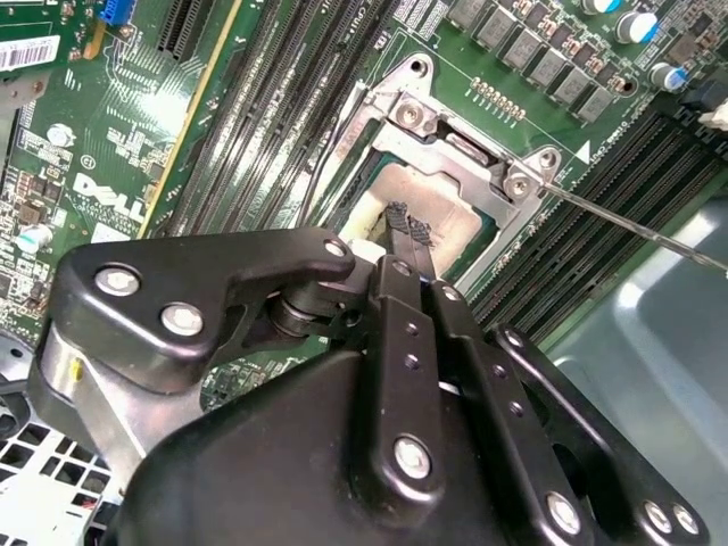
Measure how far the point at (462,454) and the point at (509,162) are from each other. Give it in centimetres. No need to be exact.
11
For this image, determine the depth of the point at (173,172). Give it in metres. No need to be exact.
0.13
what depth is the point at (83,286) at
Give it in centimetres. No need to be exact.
6
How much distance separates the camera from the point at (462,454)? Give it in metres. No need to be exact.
0.08
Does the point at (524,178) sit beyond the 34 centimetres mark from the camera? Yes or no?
no
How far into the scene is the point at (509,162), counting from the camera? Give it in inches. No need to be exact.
6
